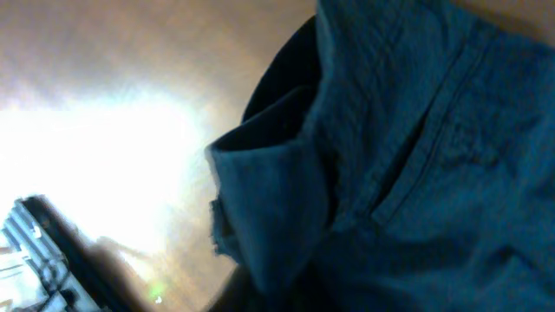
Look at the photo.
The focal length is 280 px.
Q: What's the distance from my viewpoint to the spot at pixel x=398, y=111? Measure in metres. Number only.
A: 0.222
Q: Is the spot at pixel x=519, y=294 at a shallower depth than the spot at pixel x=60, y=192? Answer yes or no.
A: Yes.
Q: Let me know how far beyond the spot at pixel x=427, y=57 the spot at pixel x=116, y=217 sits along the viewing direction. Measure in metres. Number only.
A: 0.110
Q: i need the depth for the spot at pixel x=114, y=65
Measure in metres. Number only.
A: 0.303
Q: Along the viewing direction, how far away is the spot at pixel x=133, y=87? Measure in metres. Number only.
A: 0.298
